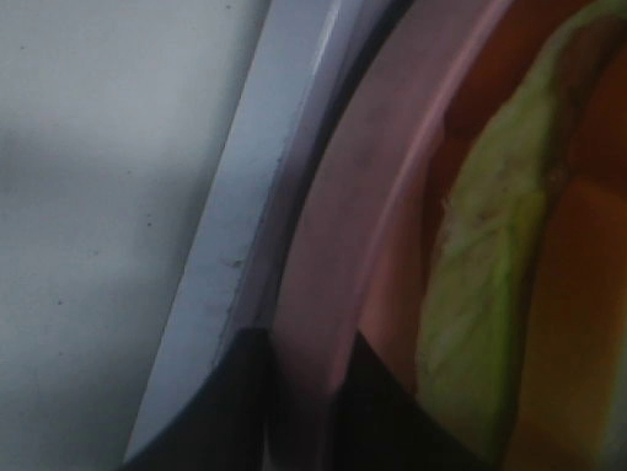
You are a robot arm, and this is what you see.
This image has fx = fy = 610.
Q1. How far off is the point at (161, 212) from whoever took this picture?
A: 2 centimeters
B: 18 centimeters
C: 4 centimeters
D: 9 centimeters
A1. B

Q2. Of the two, the point at (248, 224) and the point at (325, 207), which is closest to the camera?
A: the point at (248, 224)
B: the point at (325, 207)
A2. B

Q3. How far is the point at (19, 162) from where the picture was taken?
A: 34 centimeters
B: 16 centimeters
A3. B

